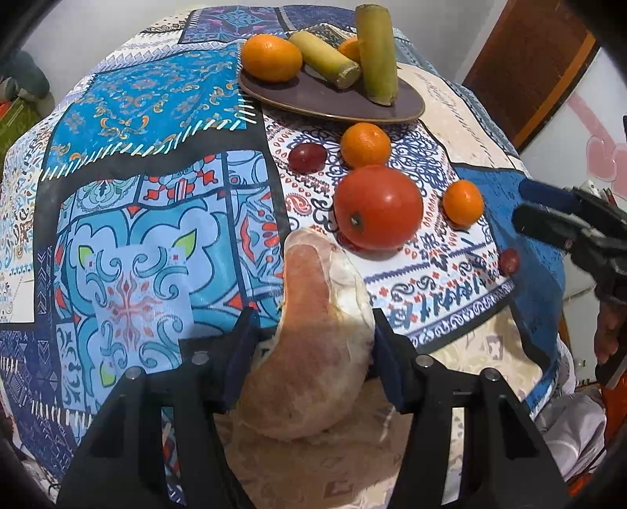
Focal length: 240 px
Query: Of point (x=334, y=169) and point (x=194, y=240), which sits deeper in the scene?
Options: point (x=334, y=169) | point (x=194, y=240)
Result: point (x=334, y=169)
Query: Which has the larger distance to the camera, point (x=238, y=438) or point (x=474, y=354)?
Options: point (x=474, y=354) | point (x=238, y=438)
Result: point (x=474, y=354)
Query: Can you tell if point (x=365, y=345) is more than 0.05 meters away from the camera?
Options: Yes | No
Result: Yes
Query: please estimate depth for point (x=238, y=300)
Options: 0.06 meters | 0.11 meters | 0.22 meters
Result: 0.11 meters
